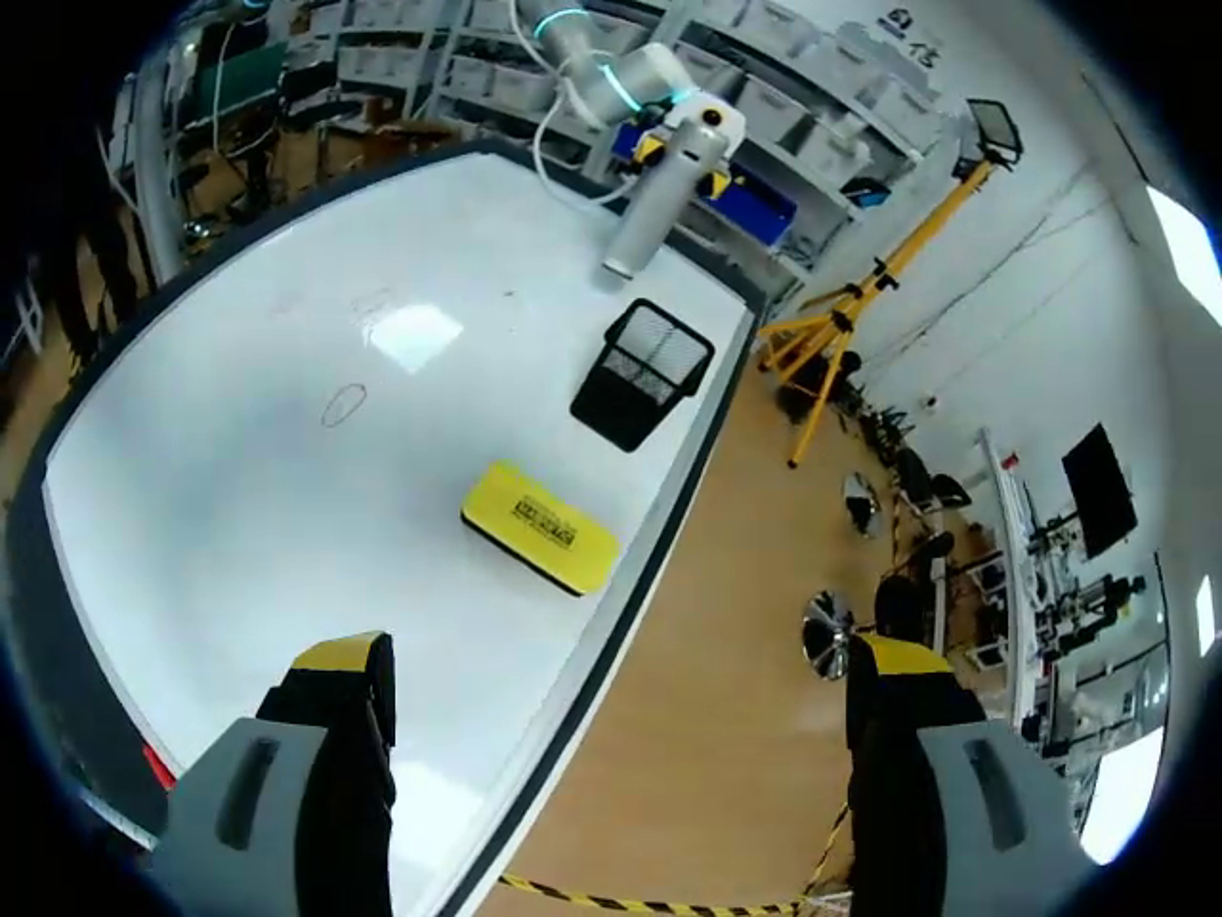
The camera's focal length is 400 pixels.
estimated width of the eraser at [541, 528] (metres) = 0.05
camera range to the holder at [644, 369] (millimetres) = 285
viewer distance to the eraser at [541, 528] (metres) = 0.27
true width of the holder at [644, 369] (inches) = 3
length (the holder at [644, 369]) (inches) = 5
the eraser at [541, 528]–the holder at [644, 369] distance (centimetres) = 13
